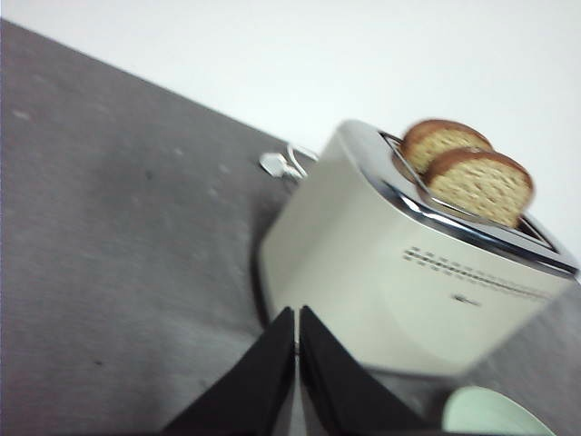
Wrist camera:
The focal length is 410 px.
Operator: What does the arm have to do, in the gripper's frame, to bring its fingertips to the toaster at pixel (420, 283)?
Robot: Right 9.4cm, down 8.8cm, forward 17.5cm.
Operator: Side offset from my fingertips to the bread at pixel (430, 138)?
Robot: Right 11.7cm.
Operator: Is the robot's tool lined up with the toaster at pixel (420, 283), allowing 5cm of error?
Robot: No.
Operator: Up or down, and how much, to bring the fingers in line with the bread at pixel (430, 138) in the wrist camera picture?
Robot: Up 0.9cm.
